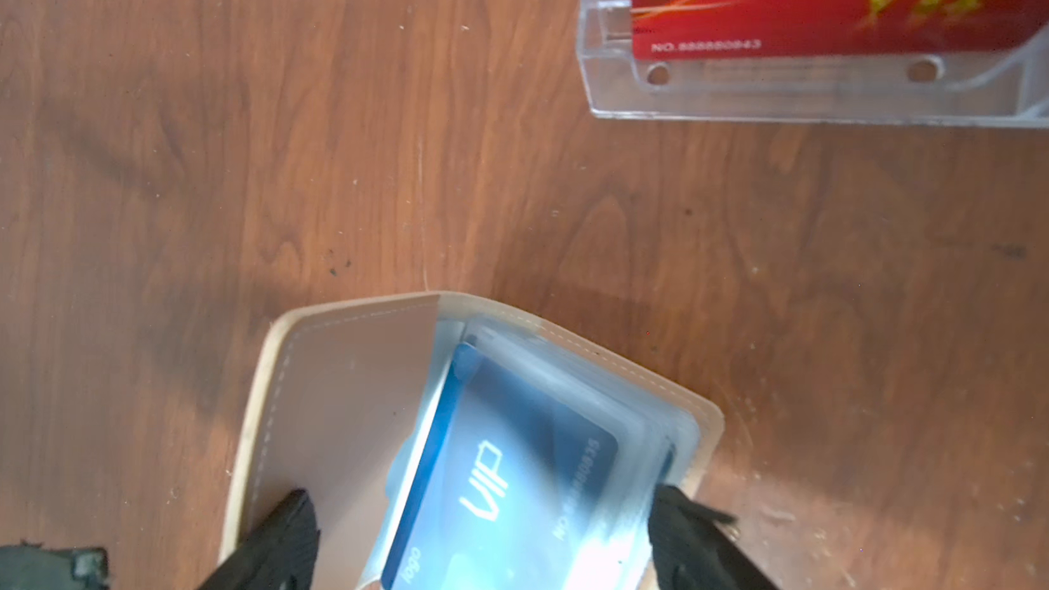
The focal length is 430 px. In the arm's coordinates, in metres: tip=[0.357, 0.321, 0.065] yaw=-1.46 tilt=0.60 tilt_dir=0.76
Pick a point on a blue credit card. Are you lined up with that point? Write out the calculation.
Blue credit card: at (517, 461)
Spot straight below the gripper: (530, 460)
Error right in the picture ≈ -0.004 m
Error up in the picture ≈ -0.001 m
Picture right, in the arm's axes = (cos(yaw), sin(yaw)) = (cos(-1.46), sin(-1.46)) = (0.111, -0.994)
Picture up, in the arm's axes = (-sin(yaw), cos(yaw)) = (0.994, 0.111)
Move = error right * picture right + error up * picture up = -0.004 * (0.111, -0.994) + (-0.001) * (0.994, 0.111) = (-0.001, 0.004) m
Goal = tip + move = (0.357, 0.321) + (-0.001, 0.004) = (0.356, 0.325) m
Length of the move = sqrt((-0.001)^2 + 0.004^2) = 0.004 m
Lined up (within 0.02 m)? 0.004 < 0.02, so yes
